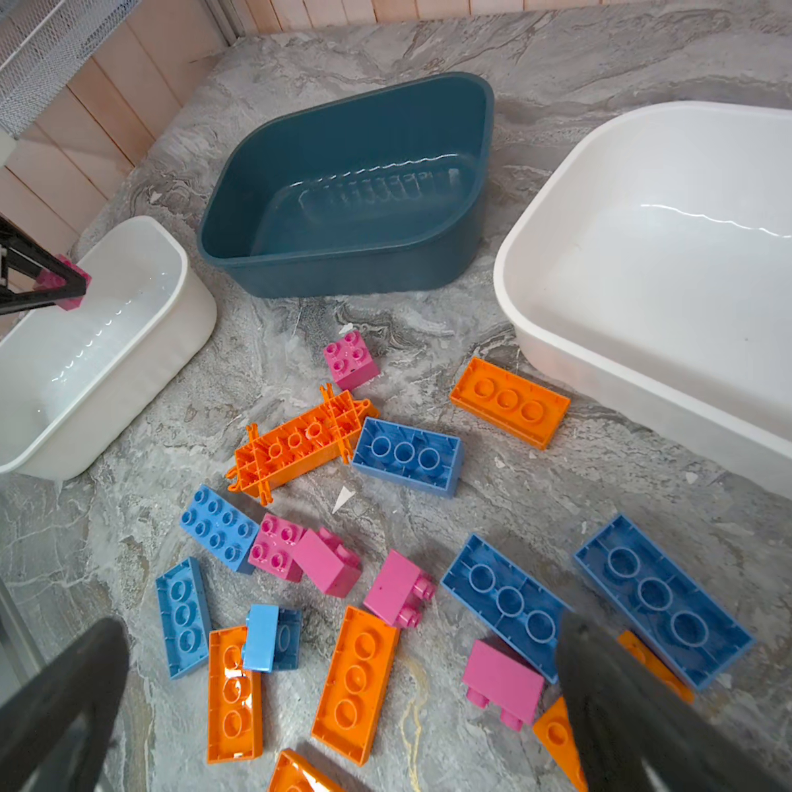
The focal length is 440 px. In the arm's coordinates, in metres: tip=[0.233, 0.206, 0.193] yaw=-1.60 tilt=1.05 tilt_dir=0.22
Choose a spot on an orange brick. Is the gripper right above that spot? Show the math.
Orange brick: pixel (506, 400)
Spot straight below the gripper: (464, 654)
Gap right in the image: about 0.048 m
Gap up in the image: about 0.129 m
Image right, in the arm's axes = (cos(yaw), sin(yaw)) = (cos(-1.60), sin(-1.60)) = (-0.029, -1.000)
Image up, in the arm's axes = (-sin(yaw), cos(yaw)) = (1.000, -0.029)
Move = gap right * image right + gap up * image up = 0.048 * (-0.029, -1.000) + 0.129 * (1.000, -0.029) = (0.128, -0.052) m
Target = tip + move = (0.233, 0.206) + (0.128, -0.052) = (0.361, 0.154) m
Length of the move = sqrt(0.128^2 + (-0.052)^2) = 0.138 m
Lined up (within 0.02 m)? 0.138 >= 0.02, so no
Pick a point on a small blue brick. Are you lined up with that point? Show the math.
Small blue brick: pixel (682, 622)
Spot straight below the gripper: (464, 654)
Gap right in the image: about 0.101 m
Gap up in the image: about 0.010 m
Image right, in the arm's axes = (cos(yaw), sin(yaw)) = (cos(-1.60), sin(-1.60)) = (-0.029, -1.000)
Image up, in the arm's axes = (-sin(yaw), cos(yaw)) = (1.000, -0.029)
Move = gap right * image right + gap up * image up = 0.101 * (-0.029, -1.000) + 0.010 * (1.000, -0.029) = (0.007, -0.101) m
Target = tip + move = (0.233, 0.206) + (0.007, -0.101) = (0.240, 0.105) m
Length of the move = sqrt(0.007^2 + (-0.101)^2) = 0.101 m
Lined up (within 0.02 m)? 0.101 >= 0.02, so no
